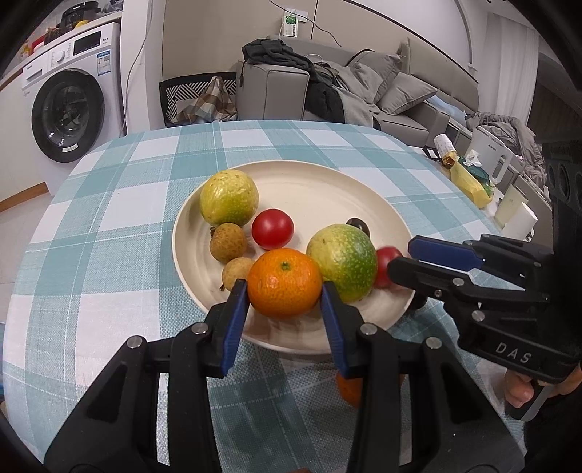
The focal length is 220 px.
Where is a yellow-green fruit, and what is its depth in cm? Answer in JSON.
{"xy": [229, 196], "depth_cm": 15.7}
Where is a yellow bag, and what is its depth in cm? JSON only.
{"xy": [461, 178], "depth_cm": 49.1}
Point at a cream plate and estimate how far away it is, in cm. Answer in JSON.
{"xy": [318, 196], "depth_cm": 23.3}
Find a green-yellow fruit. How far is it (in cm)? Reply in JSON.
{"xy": [344, 253], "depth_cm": 12.6}
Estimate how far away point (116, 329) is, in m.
0.111
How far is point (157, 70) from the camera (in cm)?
88.9
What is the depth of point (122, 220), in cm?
18.2
